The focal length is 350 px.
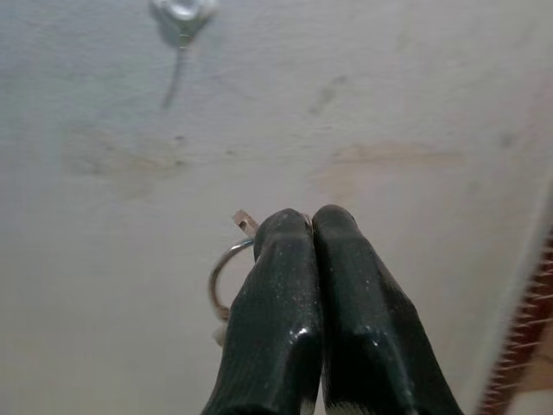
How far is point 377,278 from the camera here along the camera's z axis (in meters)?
0.065

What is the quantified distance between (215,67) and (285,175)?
0.402 feet

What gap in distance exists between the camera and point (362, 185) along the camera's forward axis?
38.3 centimetres

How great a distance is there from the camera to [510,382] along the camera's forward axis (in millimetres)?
551

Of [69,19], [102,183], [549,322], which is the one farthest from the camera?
[549,322]

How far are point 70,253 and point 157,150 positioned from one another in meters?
0.150

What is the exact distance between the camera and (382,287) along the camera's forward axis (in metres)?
0.063

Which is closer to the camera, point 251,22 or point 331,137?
point 251,22

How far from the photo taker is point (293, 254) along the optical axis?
0.228 ft

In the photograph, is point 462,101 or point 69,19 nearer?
point 69,19

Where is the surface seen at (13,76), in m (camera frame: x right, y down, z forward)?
(-0.210, -0.103, 0.283)

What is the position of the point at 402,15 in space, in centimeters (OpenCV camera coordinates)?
(11.2, -16.5, 30.6)

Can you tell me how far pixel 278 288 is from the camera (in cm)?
6.2

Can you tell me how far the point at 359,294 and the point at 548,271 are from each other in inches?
21.09

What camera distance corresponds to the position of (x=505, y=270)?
461 mm

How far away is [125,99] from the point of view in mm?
305

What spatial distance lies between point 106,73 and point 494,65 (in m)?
0.358

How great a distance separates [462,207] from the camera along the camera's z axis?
41.4 cm

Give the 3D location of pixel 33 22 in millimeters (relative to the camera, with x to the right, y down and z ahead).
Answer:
(-184, -138, 269)

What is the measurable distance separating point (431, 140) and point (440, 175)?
0.148ft

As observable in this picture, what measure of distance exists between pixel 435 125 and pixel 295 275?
1.155 ft

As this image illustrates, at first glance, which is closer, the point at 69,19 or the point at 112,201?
the point at 69,19

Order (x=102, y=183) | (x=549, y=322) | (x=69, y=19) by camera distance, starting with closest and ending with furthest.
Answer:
(x=69, y=19), (x=102, y=183), (x=549, y=322)
